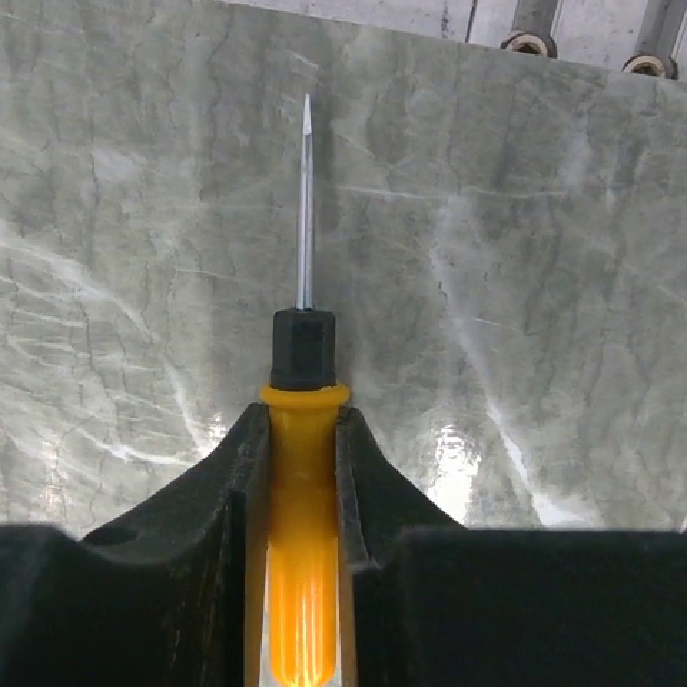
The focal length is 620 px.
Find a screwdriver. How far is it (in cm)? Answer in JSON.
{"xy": [302, 351], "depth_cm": 13.5}
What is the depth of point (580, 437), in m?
0.16
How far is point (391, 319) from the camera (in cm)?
14.7
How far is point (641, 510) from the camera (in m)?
0.17
